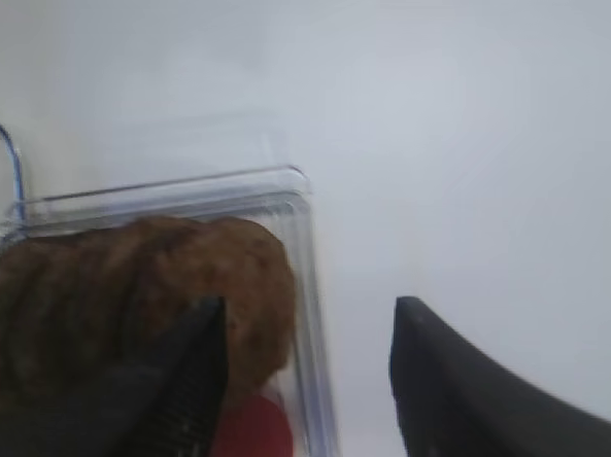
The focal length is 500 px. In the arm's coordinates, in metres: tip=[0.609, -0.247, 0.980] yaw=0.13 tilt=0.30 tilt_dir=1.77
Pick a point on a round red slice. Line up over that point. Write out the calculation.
Round red slice: pixel (253, 445)
Spot straight below the gripper: (316, 255)
Error right in the image ≈ -0.031 m
Error up in the image ≈ -0.095 m
Image right, in the arm's axes = (cos(yaw), sin(yaw)) = (cos(0.13), sin(0.13)) = (0.992, 0.130)
Image up, in the arm's axes = (-sin(yaw), cos(yaw)) = (-0.130, 0.992)
Move = error right × image right + error up × image up = -0.031 × (0.992, 0.130) + (-0.095) × (-0.130, 0.992) = (-0.018, -0.098) m
Goal = tip + move = (0.609, -0.247) + (-0.018, -0.098) = (0.591, -0.345) m
Distance to move = √((-0.018)² + (-0.098)²) = 0.100 m
Lined up to begin with (within 0.02 m)? 0.100 ≥ 0.02, so no
